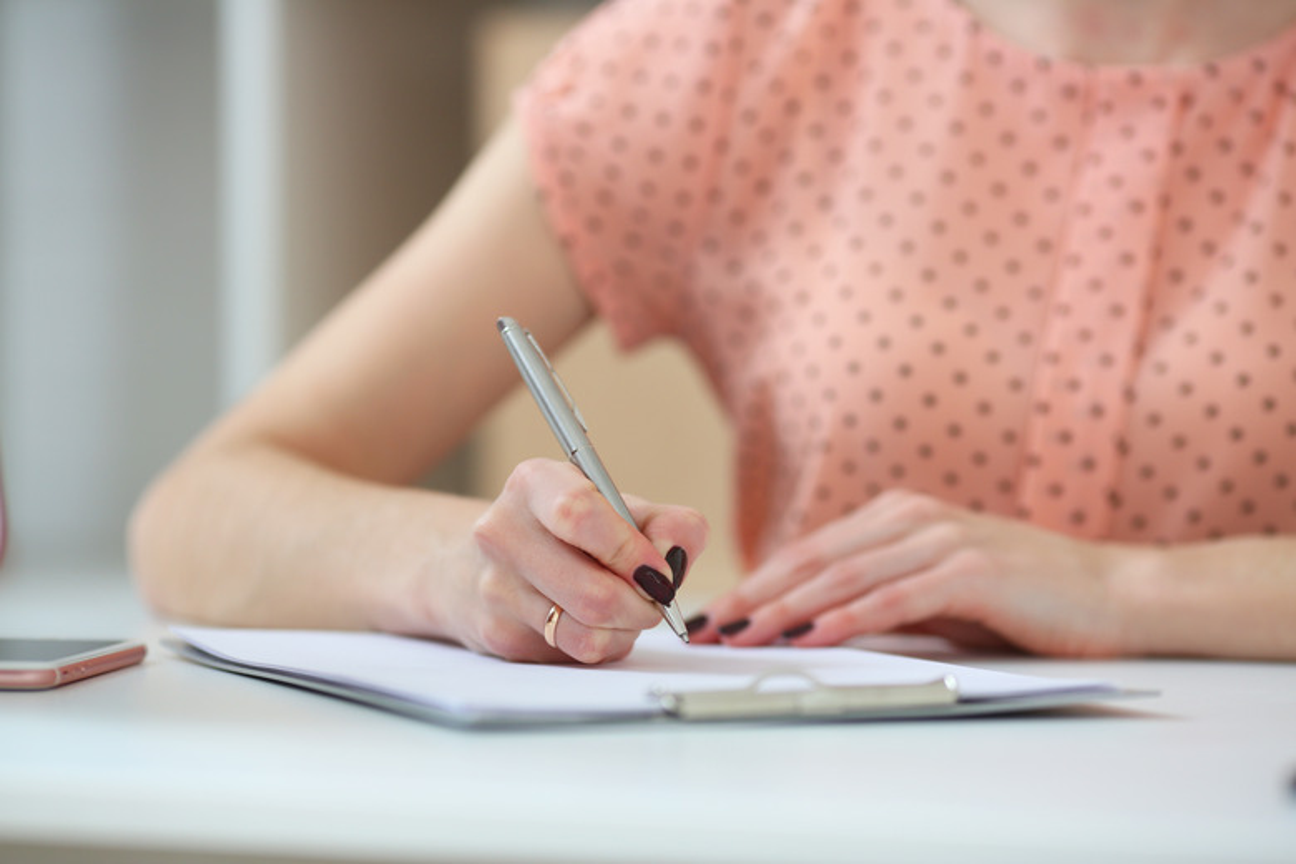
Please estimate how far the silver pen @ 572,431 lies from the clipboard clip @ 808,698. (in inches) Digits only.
5.4
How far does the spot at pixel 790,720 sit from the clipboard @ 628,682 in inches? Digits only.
2.6
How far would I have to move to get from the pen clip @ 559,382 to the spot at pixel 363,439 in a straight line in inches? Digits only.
16.0
